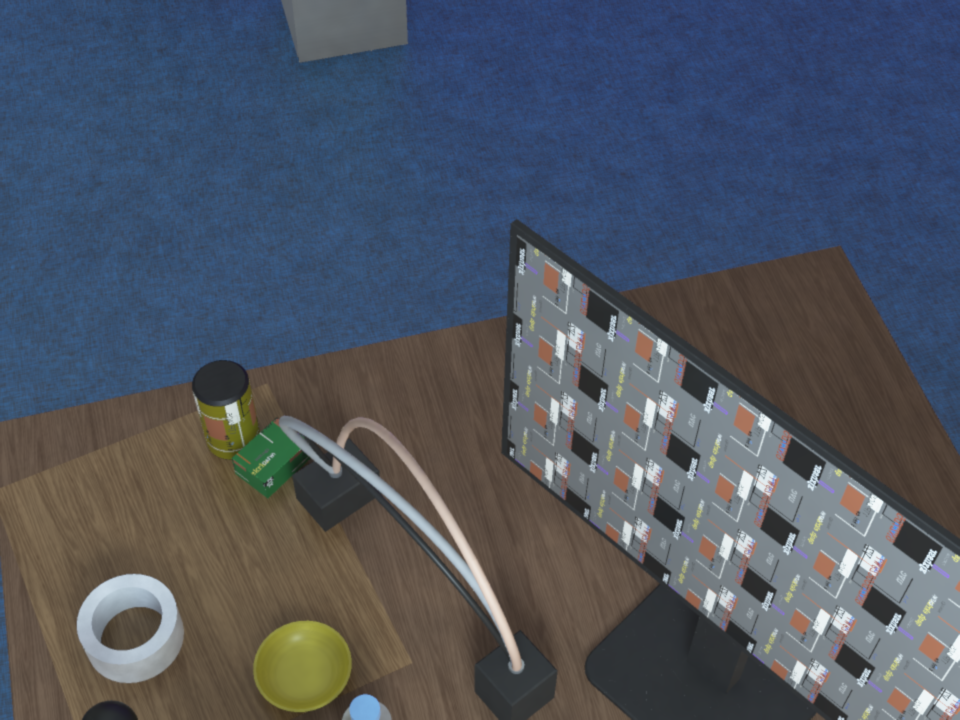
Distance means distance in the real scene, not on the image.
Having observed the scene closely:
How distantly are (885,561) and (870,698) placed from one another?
0.208m

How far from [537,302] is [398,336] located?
1.575m

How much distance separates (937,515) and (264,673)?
2.646 feet

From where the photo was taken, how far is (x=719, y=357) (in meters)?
1.806

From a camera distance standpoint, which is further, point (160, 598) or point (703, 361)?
point (160, 598)

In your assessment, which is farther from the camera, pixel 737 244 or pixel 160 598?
pixel 737 244

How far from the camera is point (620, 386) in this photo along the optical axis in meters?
1.277

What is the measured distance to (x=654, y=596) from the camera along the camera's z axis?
62.62 inches

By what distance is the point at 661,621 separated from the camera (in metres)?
1.572

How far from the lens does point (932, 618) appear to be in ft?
3.724

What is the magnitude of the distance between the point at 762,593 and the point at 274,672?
1.809ft

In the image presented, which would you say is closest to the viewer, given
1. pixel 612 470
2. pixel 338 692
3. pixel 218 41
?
pixel 612 470

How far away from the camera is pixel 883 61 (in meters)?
3.368

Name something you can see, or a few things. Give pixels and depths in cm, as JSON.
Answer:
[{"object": "can", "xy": [225, 407], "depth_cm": 161.3}, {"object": "bowl", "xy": [302, 666], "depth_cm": 154.1}]

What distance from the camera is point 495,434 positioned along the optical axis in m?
1.732

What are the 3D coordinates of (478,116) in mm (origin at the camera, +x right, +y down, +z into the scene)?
(-3, -562, 3241)

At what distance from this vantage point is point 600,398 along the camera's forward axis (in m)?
1.317

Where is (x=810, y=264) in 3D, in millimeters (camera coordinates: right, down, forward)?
(448, -129, 1902)
